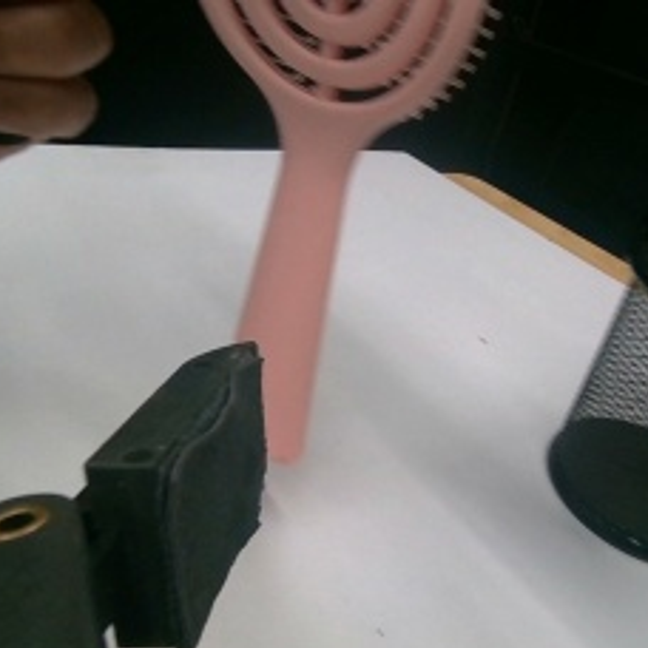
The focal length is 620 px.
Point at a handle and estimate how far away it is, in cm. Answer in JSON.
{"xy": [294, 271], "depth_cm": 16.5}
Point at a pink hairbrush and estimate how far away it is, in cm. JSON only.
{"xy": [351, 63], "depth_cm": 14.1}
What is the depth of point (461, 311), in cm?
36.9
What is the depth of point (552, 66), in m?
1.430
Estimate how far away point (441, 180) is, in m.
0.583
